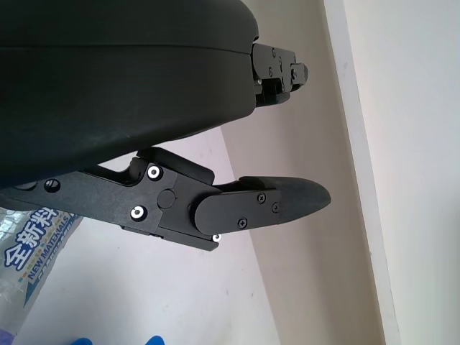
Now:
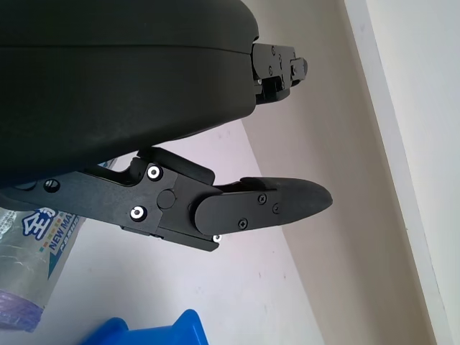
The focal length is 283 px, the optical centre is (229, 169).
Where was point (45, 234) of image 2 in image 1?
[25, 265]
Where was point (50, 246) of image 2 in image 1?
[29, 276]
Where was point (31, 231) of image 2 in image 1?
[13, 262]
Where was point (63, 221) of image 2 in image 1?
[43, 251]
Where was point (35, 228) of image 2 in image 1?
[16, 259]
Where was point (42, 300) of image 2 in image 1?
[15, 328]
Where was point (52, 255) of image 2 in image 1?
[30, 284]
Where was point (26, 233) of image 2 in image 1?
[7, 265]
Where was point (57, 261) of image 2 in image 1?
[33, 289]
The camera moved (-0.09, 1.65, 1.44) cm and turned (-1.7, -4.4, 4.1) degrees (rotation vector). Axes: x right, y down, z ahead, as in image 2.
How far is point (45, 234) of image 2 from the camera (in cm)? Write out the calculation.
In image 1: (25, 265)
Lens distortion: small
Without the rotation = (25, 265) rotated by (1.7, 4.4, -4.1) degrees = (65, 264)
Parallax in y = 264 − 234 = 30 px
Pixels from centre = 264 − 169 = 95 px
Depth = (focal length × move down − pixels from centre × move ahead) / parallax = (283 × 1.65 − 95 × 1.44) / 30 = (466.95 − 136.8) / 30 = 330.15 / 30 = 11.0 cm
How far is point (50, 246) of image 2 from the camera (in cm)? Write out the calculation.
In image 1: (29, 276)
Lens distortion: small
Without the rotation = (29, 276) rotated by (1.7, 4.4, -4.1) degrees = (69, 274)
Parallax in y = 274 − 246 = 28 px
Pixels from centre = 274 − 169 = 105 px
Depth = (focal length × move down − pixels from centre × move ahead) / parallax = (283 × 1.65 − 105 × 1.44) / 28 = (466.95 − 151.2) / 28 = 315.75 / 28 = 11.3 cm
